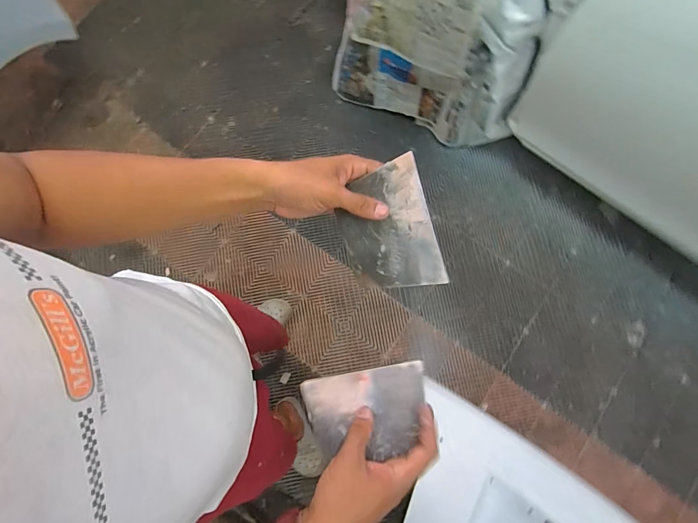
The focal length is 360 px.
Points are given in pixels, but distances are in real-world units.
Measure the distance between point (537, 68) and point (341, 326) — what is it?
3.592 ft

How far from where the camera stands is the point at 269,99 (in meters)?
1.627

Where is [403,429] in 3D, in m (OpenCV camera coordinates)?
(0.061, 0.189, 0.409)

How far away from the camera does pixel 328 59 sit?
159.3 centimetres

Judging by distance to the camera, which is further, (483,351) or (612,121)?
(483,351)

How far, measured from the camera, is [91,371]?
22.9 cm

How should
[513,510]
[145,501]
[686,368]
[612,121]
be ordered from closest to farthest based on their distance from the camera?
[145,501], [513,510], [612,121], [686,368]

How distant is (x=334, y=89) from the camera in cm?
159.0

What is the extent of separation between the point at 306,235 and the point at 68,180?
1175mm

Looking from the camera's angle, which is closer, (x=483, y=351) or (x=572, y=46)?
(x=572, y=46)

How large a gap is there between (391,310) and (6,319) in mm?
1326

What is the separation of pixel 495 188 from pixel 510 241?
9.14 inches

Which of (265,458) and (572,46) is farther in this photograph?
(572,46)

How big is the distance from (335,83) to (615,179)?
1149mm

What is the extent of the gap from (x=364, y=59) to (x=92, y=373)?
4.697ft

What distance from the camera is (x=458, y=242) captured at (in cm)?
153.3

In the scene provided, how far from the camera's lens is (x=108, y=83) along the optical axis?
1610 millimetres

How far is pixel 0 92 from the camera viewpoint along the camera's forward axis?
154.4 cm

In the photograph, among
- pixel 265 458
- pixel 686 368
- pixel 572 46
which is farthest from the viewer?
pixel 686 368

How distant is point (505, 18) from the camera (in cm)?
100.9

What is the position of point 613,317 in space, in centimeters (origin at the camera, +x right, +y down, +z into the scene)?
(108.2, 23.1, 148.9)

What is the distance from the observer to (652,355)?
144.4cm

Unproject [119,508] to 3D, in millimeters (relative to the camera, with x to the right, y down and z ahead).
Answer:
(-151, 164, 240)
